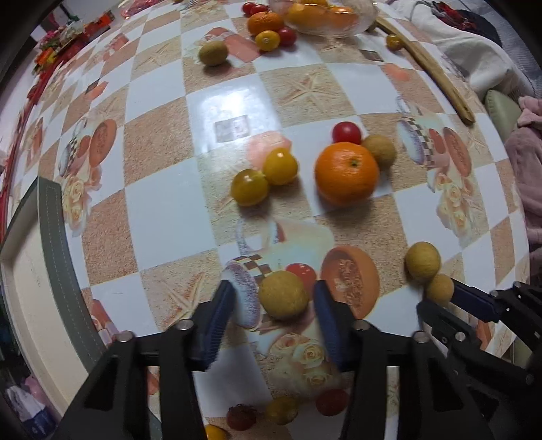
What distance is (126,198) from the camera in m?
0.131

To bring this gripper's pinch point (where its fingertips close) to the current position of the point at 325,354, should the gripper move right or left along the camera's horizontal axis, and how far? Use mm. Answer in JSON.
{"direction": "right", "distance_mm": 36}

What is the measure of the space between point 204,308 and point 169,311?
0.055m

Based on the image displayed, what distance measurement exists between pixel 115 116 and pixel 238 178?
6.27 inches

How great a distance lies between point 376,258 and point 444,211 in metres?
0.082

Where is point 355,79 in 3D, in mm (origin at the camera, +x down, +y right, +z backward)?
(-136, 74, -141)

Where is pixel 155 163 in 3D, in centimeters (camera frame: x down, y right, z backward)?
(-5.0, -8.7, -13.3)

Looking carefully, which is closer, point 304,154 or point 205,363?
point 205,363

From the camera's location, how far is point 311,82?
14.1cm

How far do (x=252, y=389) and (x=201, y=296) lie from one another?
0.261 ft

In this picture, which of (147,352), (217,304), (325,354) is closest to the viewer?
(147,352)

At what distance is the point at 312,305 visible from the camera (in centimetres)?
12.5

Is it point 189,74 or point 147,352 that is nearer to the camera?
point 147,352

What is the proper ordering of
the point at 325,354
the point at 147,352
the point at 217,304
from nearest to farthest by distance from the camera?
the point at 147,352
the point at 217,304
the point at 325,354

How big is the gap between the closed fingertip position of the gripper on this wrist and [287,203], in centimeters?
5.3

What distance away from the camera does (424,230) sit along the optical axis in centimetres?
12.9

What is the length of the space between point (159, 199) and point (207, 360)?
111mm

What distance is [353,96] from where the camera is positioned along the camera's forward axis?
139mm

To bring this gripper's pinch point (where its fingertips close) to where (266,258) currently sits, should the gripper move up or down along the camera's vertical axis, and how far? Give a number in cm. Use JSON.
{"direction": "up", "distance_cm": 1.8}

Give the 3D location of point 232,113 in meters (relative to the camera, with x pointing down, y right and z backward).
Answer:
(-0.088, -0.030, -0.137)

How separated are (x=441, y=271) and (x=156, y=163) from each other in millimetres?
239

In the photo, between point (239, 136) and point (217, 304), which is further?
point (239, 136)

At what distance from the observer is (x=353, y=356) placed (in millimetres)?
64

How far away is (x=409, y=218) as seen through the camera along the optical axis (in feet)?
0.426

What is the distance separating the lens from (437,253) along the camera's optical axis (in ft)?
0.353

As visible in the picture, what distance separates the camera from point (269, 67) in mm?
142

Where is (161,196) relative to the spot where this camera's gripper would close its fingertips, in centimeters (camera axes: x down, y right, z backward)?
(-5.9, -7.8, 0.0)
